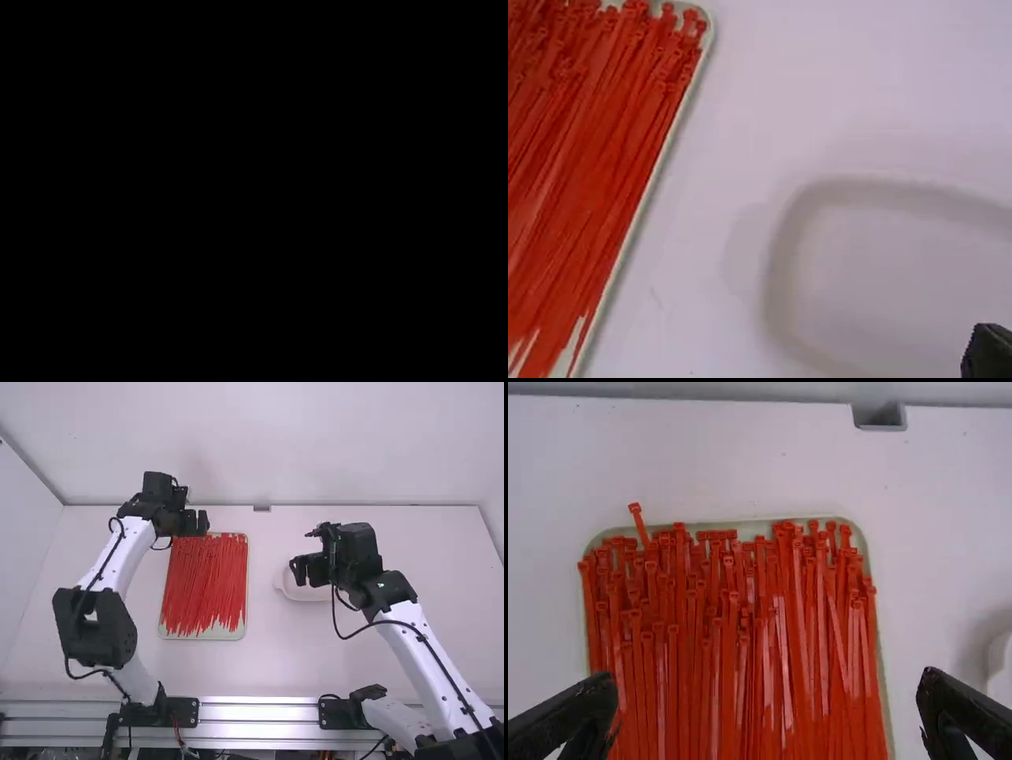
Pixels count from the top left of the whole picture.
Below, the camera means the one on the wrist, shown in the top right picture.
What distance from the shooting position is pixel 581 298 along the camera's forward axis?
0.367 m

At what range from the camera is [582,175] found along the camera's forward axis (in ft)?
1.299

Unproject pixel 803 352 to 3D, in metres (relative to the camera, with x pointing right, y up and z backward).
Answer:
(0.028, -0.109, -0.335)

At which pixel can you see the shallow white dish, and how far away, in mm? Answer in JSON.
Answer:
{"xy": [916, 283], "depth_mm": 336}

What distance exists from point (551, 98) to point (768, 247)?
0.233 metres

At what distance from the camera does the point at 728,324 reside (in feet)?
1.148

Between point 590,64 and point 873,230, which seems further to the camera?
point 590,64

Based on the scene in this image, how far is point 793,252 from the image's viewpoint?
0.355m

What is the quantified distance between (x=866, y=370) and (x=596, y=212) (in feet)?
0.753

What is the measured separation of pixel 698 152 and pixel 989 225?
0.218m

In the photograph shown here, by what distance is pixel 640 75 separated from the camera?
1.354ft

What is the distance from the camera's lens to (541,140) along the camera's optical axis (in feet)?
1.342

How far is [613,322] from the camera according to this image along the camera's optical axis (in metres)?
0.363

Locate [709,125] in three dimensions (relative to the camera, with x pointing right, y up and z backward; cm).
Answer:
(-4.1, 5.2, -40.2)

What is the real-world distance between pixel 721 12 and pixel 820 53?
3.95 inches

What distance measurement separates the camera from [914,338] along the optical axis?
32.6cm

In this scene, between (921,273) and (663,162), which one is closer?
(921,273)

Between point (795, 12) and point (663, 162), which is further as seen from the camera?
point (795, 12)
